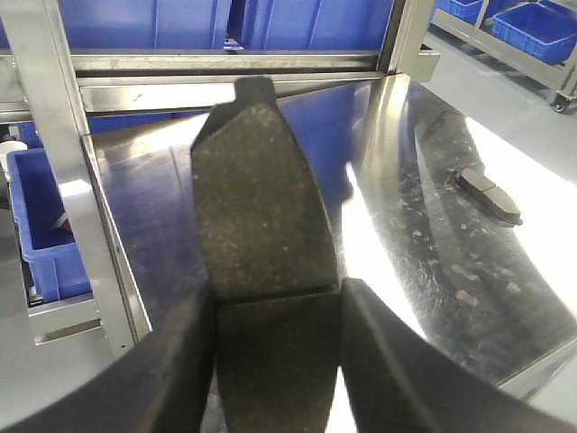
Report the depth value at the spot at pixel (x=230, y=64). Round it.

74 centimeters or so.

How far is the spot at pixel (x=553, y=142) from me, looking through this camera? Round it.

Around 233 centimeters.

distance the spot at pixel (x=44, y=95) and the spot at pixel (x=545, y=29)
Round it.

They're about 312 centimeters apart.

